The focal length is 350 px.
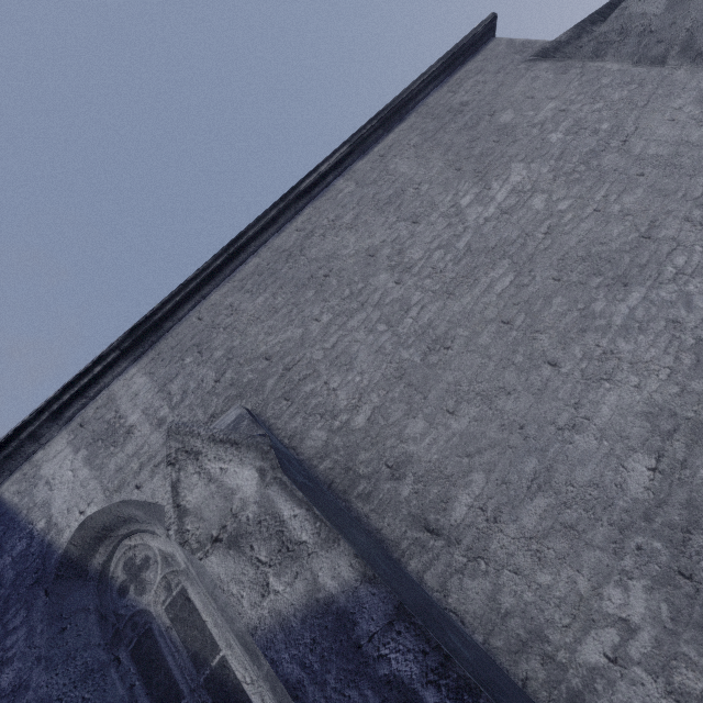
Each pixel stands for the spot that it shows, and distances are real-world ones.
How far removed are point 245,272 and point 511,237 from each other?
3.01 m

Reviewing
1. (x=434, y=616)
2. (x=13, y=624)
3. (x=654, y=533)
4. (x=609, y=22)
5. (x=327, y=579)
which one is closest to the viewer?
(x=327, y=579)

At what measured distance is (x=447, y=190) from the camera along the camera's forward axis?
4.16 metres

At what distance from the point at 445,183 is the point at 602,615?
4.19 meters

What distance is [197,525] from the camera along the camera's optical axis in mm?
1661

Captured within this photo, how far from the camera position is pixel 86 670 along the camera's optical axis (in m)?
2.66

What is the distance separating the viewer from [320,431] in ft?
9.95

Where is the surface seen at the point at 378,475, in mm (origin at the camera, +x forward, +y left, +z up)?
(2738, -210, -963)

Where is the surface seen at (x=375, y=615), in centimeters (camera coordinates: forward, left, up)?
(134, -9, -101)

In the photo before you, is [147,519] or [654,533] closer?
[654,533]

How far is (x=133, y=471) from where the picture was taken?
3268 millimetres

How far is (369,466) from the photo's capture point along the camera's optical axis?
2789 millimetres

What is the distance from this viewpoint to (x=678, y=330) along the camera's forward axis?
2.75 meters

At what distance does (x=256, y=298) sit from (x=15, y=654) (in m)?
3.55

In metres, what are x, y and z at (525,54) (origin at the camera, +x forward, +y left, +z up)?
(5.24, -2.59, 4.43)

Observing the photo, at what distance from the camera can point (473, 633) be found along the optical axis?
7.04 ft

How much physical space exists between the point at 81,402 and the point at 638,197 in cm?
610

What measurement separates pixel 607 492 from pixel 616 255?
2.14 meters

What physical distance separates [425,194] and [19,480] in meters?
5.32

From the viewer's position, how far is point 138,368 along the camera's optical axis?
390 cm

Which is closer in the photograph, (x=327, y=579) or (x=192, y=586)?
(x=327, y=579)

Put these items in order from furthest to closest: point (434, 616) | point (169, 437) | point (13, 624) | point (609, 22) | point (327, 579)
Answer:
point (609, 22) → point (13, 624) → point (169, 437) → point (434, 616) → point (327, 579)

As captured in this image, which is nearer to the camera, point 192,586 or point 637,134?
point 192,586
